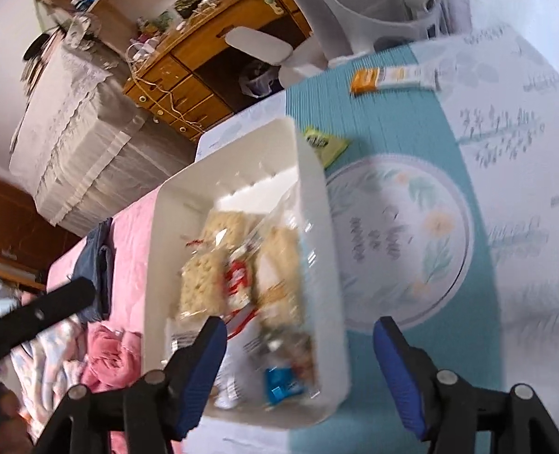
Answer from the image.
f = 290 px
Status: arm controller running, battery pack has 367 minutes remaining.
What's the depth of the green packet at 324,143 in this frame, in mm?
Roughly 358 millimeters.
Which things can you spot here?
I can see a white bin, several wrapped packs, a green packet, an orange and white packet, a patterned table covering, a wooden desk, pink fabric and dark gripper fingers.
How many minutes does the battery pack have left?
The battery pack has 367 minutes left.
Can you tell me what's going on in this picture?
A gripper is held over a white bin of wrapped snack packs on a teal and white table, with a wooden desk and pink fabric in the background.
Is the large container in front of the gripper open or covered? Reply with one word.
Open
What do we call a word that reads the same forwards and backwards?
A word that reads the same in both directions is called a palindrome.
